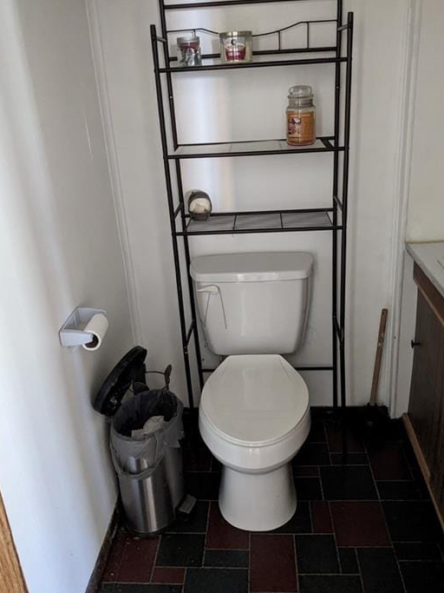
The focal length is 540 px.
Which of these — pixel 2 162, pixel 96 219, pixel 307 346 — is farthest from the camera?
pixel 307 346

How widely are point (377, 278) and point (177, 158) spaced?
94 cm

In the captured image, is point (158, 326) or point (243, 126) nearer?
point (243, 126)

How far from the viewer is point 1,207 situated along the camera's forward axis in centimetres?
124

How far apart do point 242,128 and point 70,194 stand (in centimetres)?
71

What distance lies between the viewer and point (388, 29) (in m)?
1.81

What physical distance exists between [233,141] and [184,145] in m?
0.19

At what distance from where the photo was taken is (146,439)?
70.6 inches

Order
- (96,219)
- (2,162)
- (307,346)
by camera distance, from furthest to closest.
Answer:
(307,346) → (96,219) → (2,162)

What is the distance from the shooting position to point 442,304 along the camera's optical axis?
1.69 m

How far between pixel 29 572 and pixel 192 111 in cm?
154

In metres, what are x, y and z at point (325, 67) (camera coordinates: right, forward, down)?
(0.37, 1.89, -0.81)

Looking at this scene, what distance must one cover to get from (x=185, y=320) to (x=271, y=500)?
774mm

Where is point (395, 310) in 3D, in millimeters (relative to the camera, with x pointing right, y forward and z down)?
(697, 2148, 56)

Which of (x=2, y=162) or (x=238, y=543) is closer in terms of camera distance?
(x=2, y=162)

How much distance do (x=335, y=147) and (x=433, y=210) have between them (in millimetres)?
469

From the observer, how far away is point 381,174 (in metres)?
2.01

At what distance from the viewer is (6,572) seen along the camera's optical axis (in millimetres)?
959

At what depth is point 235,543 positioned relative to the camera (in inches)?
74.4

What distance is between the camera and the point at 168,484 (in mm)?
1930

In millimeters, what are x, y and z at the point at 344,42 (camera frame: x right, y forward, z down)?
(422, 1837, -874)

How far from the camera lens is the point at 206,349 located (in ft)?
7.72
